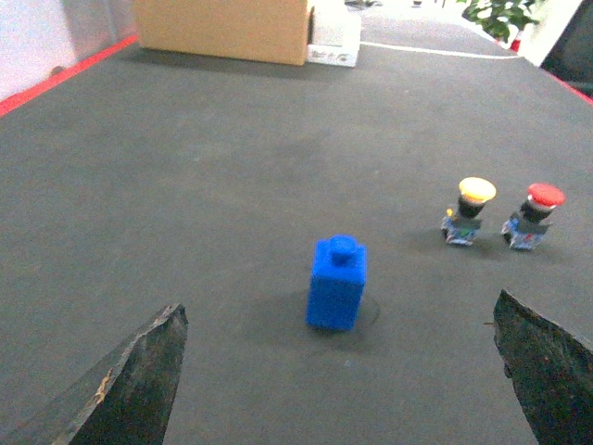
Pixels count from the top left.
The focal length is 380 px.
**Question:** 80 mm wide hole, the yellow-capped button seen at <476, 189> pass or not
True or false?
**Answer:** True.

